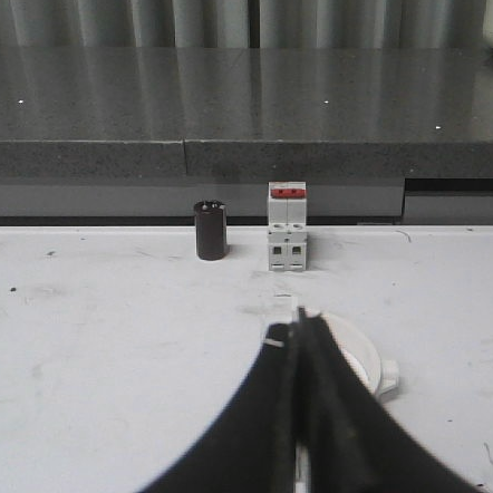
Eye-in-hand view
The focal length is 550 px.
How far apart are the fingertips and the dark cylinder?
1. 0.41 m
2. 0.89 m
1

